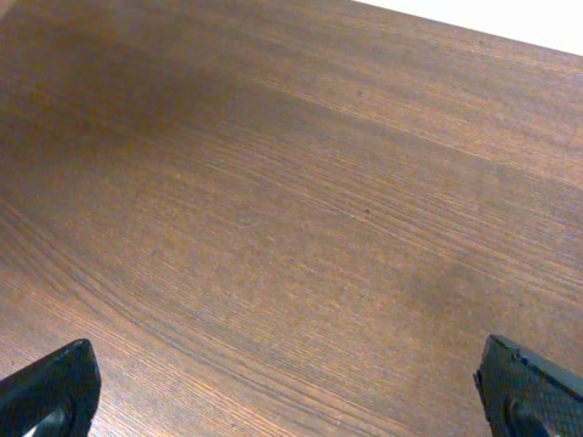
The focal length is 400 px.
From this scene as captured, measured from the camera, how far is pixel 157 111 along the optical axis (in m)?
0.431

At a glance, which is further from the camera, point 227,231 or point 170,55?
point 170,55

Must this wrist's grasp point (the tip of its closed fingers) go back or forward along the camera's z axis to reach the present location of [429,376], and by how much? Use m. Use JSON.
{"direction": "forward", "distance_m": 0.206}

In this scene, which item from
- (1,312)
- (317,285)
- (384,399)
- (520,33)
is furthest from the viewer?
(520,33)

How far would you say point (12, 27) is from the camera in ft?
1.683

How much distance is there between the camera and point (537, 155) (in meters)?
0.359

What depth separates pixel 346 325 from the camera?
32.3 centimetres

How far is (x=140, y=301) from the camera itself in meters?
0.351

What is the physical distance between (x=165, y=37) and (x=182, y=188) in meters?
0.211

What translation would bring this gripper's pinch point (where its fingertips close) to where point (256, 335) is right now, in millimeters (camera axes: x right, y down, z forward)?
(-28, 64, 233)

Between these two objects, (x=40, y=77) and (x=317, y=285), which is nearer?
(x=317, y=285)

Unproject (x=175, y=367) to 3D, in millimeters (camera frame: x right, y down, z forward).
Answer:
(-96, 124, 327)

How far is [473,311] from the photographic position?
31.5 centimetres

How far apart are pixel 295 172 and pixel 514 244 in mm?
202

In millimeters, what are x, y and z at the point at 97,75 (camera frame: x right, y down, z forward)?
(-228, -168, 461)

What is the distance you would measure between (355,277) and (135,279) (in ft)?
0.650

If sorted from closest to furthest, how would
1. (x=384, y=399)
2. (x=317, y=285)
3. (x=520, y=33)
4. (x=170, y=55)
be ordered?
(x=384, y=399) < (x=317, y=285) < (x=520, y=33) < (x=170, y=55)

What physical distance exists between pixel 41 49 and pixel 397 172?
0.462 meters

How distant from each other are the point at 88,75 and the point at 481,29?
445mm

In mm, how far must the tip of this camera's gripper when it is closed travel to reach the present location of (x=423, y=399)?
247

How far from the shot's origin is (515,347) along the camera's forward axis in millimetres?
83

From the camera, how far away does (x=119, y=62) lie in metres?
0.466

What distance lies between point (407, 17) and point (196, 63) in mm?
244

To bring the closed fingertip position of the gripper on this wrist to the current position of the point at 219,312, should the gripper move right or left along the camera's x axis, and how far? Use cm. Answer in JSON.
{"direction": "left", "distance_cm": 6.1}

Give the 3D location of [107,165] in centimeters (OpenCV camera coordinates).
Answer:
(-19.2, -5.5, 41.1)

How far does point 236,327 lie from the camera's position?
1.093 feet

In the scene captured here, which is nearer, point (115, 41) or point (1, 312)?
point (1, 312)
